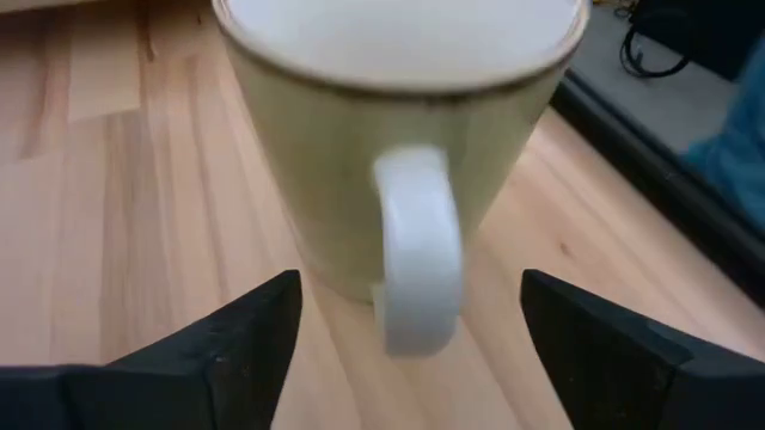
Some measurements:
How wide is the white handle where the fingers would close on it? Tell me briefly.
Close to 1.5 centimetres.
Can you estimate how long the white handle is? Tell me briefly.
Probably 4.5 centimetres.
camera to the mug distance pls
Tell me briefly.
Roughly 7.4 centimetres.
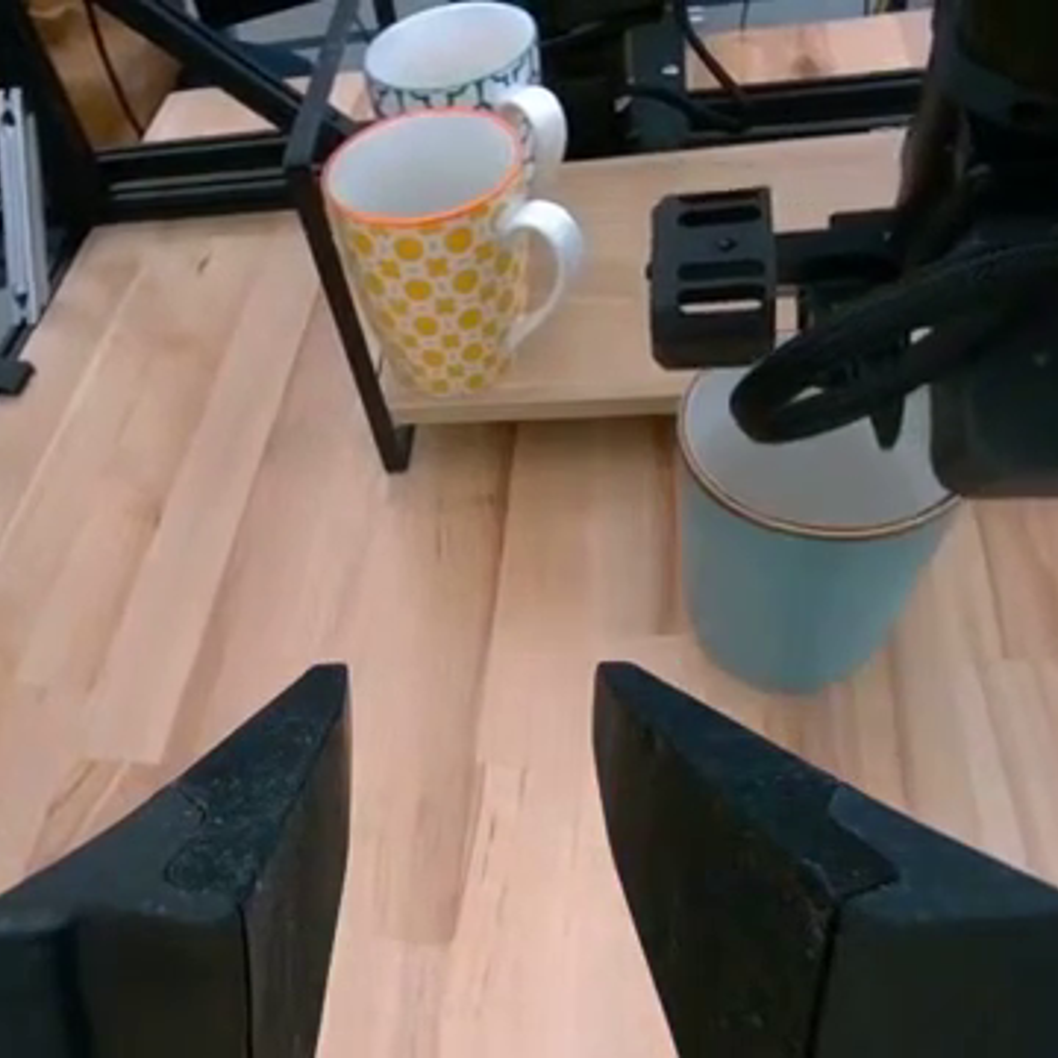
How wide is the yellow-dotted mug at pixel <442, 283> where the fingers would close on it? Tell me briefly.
Close to 8.4 centimetres.
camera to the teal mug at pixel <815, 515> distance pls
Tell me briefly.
Roughly 29.6 centimetres.
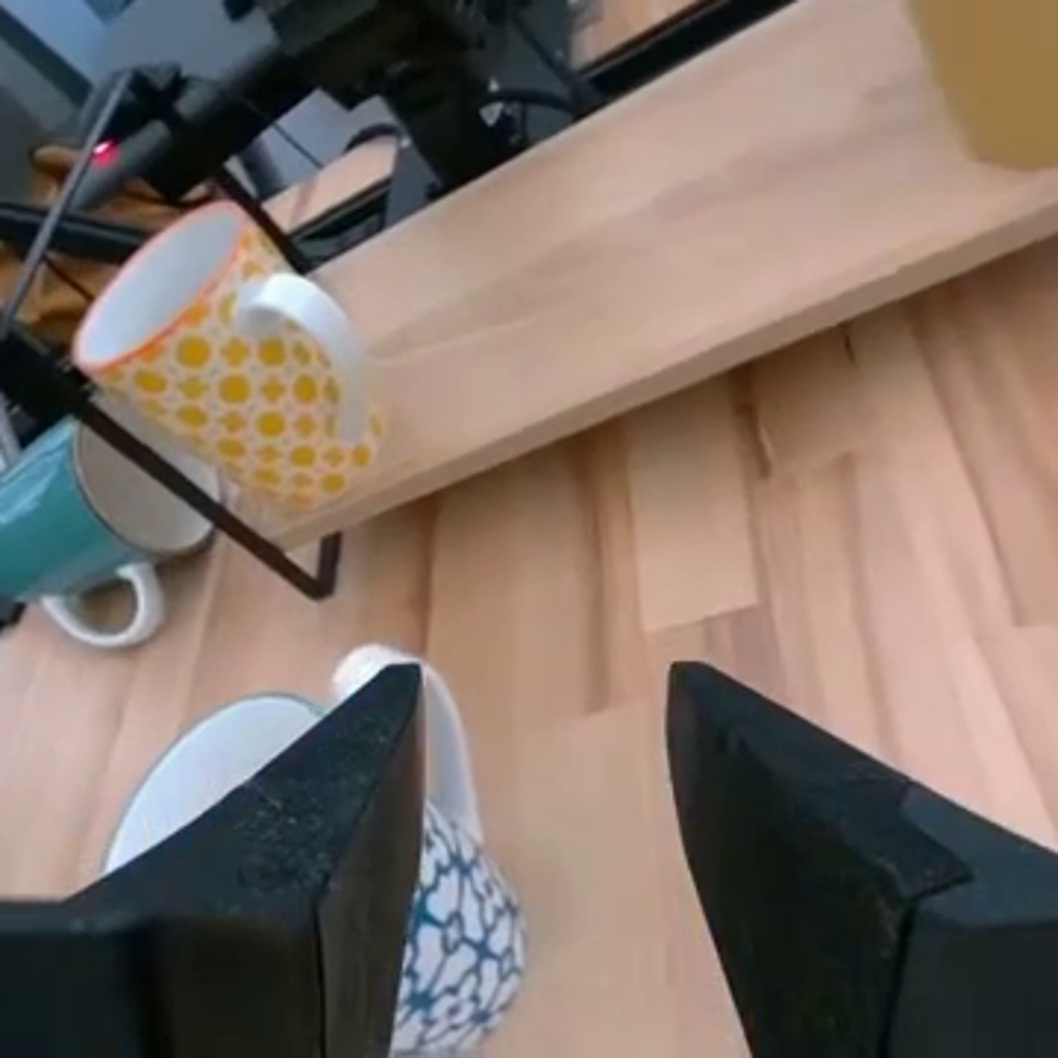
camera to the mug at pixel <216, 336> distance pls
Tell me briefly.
Roughly 32.8 centimetres.
